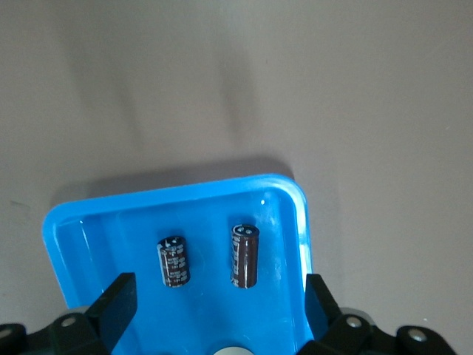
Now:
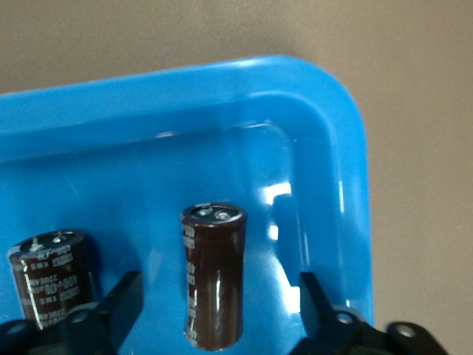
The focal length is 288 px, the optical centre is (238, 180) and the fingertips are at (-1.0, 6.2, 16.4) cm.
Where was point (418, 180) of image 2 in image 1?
[337, 211]
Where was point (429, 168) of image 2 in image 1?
[342, 205]
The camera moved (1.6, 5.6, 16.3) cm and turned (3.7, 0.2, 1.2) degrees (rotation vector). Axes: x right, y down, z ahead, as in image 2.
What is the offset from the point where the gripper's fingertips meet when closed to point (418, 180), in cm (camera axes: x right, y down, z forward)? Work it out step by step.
Match in image 1: (337, 211)
Lens distortion: small
With the camera's turn undone = (337, 211) rotated by (-3.7, -0.2, -1.2) degrees = (338, 228)
Parallax in x = 338 - 418 = -80 px
Pixels from centre = 338 - 238 = 100 px
Depth = (focal length * move right - pixels from centre * move ahead) / parallax = (288 * 1.6 - 100 * 16.3) / (-80) = (460.8 - 1630) / (-80) = -1169.2 / (-80) = 14.6 cm
Right of the camera = (x - centre x) * depth / focal length = (418 - 238) * 14.6 / 288 = 9.1 cm
Down from the camera = (y - centre y) * depth / focal length = (180 - 180) * 14.6 / 288 = 0.0 cm
Offset = (right, down, depth) - fingertips = (9.1, 0.0, 14.6) - (-1.0, 6.2, 16.4) = (10.1, -6.2, -1.8) cm
If I closed now, would that point be between the fingertips? no
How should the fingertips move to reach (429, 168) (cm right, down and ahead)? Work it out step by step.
Match in image 1: (342, 205)
Lens distortion: small
With the camera's turn undone = (342, 205) rotated by (-3.7, -0.2, -1.2) degrees = (342, 222)
Parallax in x = 342 - 429 = -87 px
Pixels from centre = 342 - 238 = 104 px
Depth = (focal length * move right - pixels from centre * move ahead) / parallax = (288 * 1.6 - 104 * 16.3) / (-87) = (460.8 - 1695.2) / (-87) = -1234.4 / (-87) = 14.2 cm
Right of the camera = (x - centre x) * depth / focal length = (429 - 238) * 14.2 / 288 = 9.4 cm
Down from the camera = (y - centre y) * depth / focal length = (168 - 180) * 14.2 / 288 = -0.6 cm
Offset = (right, down, depth) - fingertips = (9.4, -0.6, 14.2) - (-1.0, 6.2, 16.4) = (10.4, -6.8, -2.2) cm
If I closed now, would that point be between the fingertips? no
